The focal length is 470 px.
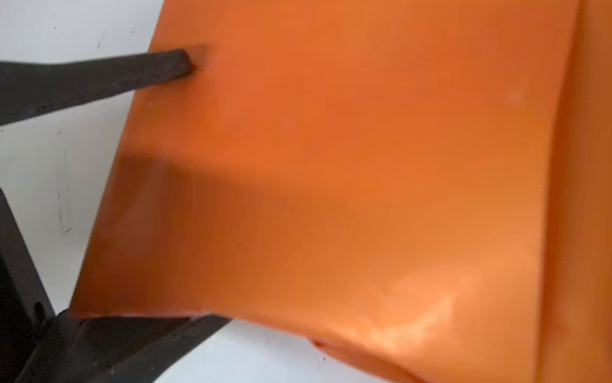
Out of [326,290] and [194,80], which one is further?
[194,80]

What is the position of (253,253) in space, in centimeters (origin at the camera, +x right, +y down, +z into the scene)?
(-1.1, 1.2, 9.3)

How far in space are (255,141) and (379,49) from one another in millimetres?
31

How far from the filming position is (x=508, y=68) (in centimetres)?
7.8

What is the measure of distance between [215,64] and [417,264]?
7.7cm

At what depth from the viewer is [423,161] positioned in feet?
0.263

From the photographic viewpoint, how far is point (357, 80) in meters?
0.095

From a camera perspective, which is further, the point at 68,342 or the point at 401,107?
the point at 68,342

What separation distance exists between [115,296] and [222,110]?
2.05 inches

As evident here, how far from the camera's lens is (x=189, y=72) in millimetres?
129

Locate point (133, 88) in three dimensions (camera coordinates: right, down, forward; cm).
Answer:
(-4.5, -2.5, 12.1)

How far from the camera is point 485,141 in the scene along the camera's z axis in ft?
0.248

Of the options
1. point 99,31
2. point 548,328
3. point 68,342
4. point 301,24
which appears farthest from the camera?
point 99,31

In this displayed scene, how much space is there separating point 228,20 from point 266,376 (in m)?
0.119

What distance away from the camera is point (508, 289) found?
0.217 ft

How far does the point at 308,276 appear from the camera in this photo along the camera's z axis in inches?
3.30

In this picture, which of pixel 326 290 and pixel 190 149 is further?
pixel 190 149

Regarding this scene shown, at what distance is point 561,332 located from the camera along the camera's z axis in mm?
63

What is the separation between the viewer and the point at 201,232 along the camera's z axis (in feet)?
0.342

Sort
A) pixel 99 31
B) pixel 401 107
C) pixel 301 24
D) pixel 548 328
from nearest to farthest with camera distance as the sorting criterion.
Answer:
pixel 548 328, pixel 401 107, pixel 301 24, pixel 99 31

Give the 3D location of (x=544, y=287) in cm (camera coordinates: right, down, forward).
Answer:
(3.2, 1.2, 6.5)

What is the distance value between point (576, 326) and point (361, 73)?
5.5cm

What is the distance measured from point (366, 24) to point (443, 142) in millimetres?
33
